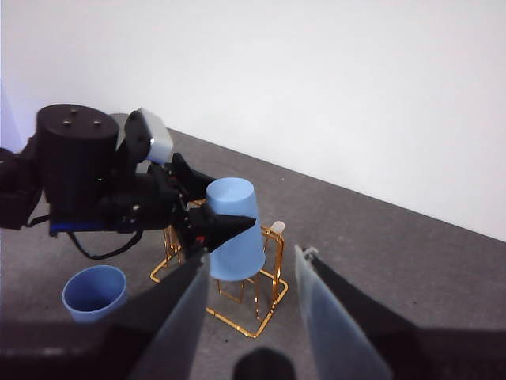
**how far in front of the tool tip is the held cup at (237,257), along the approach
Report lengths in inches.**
10.0

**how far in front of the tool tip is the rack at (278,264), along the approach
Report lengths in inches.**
13.9

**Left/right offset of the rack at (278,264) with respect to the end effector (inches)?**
1.2 to the right

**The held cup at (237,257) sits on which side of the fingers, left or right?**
left

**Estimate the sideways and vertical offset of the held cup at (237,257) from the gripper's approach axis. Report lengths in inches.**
1.0 to the left and 6.3 down

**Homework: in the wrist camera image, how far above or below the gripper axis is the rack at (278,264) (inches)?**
9.2 down

